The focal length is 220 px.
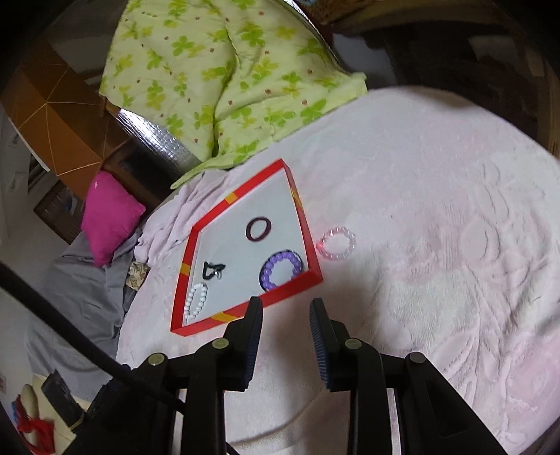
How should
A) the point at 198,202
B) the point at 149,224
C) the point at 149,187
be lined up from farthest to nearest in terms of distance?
the point at 149,187, the point at 149,224, the point at 198,202

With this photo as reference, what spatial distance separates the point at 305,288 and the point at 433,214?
16.9 centimetres

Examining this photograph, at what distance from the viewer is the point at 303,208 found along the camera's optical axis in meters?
0.32

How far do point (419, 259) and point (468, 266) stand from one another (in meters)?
0.05

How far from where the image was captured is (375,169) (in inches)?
11.07

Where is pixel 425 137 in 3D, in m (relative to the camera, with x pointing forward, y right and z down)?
(0.254, 0.225, -0.173)

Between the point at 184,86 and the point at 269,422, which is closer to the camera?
the point at 269,422

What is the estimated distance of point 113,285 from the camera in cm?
64.4

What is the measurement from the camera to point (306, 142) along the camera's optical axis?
1.505 ft

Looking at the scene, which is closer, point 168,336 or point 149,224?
point 168,336

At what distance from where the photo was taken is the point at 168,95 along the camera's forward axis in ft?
2.17

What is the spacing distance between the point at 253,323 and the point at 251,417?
0.564 feet

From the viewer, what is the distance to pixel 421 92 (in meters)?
0.33

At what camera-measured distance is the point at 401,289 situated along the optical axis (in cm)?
17.6

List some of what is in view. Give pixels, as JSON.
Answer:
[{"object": "pink bracelet", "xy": [338, 243]}]

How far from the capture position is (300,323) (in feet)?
0.71

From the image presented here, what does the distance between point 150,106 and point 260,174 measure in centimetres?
79.5

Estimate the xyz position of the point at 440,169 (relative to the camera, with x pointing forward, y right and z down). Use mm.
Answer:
(214, 205, -101)
